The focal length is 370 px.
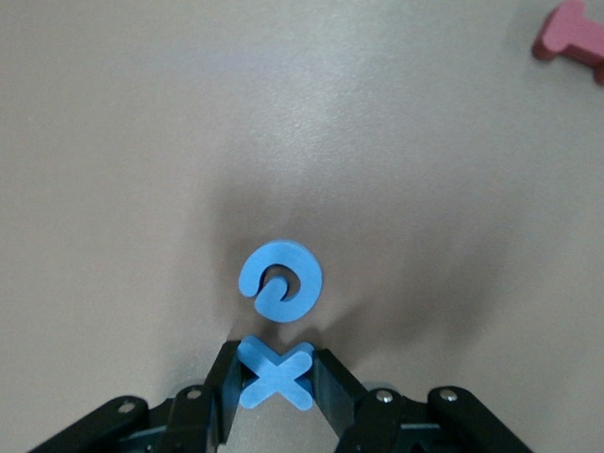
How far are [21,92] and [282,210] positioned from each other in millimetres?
118

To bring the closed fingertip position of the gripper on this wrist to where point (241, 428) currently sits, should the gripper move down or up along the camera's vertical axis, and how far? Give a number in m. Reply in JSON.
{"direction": "down", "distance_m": 0.029}

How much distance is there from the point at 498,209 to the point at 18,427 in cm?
23.3

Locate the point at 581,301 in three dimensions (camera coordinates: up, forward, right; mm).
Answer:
(-29, 140, 108)

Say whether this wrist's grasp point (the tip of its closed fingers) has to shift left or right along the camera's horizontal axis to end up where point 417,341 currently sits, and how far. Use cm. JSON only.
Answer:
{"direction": "right", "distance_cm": 5.7}

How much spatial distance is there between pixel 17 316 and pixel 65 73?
4.28 inches

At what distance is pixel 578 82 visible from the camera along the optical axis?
13.0cm

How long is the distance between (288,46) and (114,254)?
0.111m

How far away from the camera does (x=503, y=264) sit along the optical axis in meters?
0.141

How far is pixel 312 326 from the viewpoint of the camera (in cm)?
15.1

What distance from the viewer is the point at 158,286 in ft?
0.508

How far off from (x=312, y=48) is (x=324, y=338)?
114mm

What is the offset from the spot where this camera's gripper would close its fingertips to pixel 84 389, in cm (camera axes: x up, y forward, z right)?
(-1.4, 0.1, -8.9)

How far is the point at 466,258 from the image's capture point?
142 millimetres

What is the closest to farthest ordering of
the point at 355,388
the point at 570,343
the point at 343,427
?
1. the point at 343,427
2. the point at 355,388
3. the point at 570,343

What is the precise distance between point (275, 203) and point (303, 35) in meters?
0.064

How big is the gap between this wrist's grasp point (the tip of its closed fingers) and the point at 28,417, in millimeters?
121

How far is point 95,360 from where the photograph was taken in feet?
0.532

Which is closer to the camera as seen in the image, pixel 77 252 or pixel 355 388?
pixel 355 388

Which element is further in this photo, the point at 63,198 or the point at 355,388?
the point at 63,198

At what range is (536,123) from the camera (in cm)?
13.3

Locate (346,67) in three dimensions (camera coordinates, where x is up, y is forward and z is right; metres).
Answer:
(0.060, 0.137, 0.016)

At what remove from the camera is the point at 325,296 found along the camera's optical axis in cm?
14.9

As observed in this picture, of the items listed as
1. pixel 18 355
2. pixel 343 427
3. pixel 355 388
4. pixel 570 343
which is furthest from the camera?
pixel 18 355

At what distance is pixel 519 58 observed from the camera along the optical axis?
0.131m

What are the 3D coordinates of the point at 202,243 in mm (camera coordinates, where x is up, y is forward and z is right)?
(-7, 151, -42)
